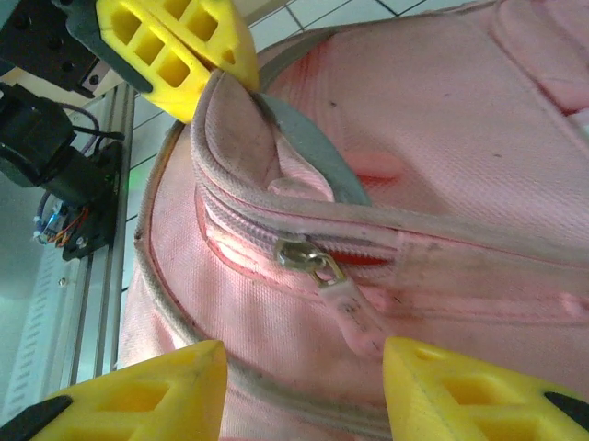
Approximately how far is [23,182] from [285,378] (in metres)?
0.435

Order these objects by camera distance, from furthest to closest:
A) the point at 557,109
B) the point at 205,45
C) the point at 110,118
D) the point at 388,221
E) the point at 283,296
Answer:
1. the point at 110,118
2. the point at 557,109
3. the point at 205,45
4. the point at 283,296
5. the point at 388,221

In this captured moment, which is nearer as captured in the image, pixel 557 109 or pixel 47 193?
pixel 557 109

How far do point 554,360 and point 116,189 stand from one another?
48.6cm

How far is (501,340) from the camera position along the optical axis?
4.69 inches

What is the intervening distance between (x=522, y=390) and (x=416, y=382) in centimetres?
1.8

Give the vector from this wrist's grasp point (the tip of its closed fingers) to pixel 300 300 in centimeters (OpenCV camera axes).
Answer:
(0.0, -1.0, 2.1)

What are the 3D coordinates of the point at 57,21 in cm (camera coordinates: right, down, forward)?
(-9.8, -8.4, 14.9)

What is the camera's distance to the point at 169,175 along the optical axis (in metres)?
0.153

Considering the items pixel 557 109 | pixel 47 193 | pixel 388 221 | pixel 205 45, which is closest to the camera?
pixel 388 221

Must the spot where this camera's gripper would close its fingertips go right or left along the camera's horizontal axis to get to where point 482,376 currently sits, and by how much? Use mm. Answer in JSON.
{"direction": "right", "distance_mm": 34}

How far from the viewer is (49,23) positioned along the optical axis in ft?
0.485

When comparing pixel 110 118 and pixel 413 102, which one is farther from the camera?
pixel 110 118

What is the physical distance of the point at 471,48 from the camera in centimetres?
22.4

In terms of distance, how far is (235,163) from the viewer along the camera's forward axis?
0.317ft

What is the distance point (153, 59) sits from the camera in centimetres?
14.6

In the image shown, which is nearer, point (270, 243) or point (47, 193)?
point (270, 243)

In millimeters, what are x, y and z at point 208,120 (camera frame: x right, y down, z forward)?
(-26, -31, 110)

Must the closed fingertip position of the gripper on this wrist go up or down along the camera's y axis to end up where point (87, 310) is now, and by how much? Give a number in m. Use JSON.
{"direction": "down", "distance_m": 0.055}

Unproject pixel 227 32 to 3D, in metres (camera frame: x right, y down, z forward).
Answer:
(-0.026, -0.076, 0.142)

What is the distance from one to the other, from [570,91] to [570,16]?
0.253 feet

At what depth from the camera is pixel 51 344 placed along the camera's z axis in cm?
36.6

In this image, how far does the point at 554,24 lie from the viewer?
22.0cm

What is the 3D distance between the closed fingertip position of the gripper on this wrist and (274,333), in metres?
0.021

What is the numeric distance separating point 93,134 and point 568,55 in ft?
1.767

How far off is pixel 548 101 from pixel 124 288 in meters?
0.375

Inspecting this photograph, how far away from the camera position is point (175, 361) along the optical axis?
78mm
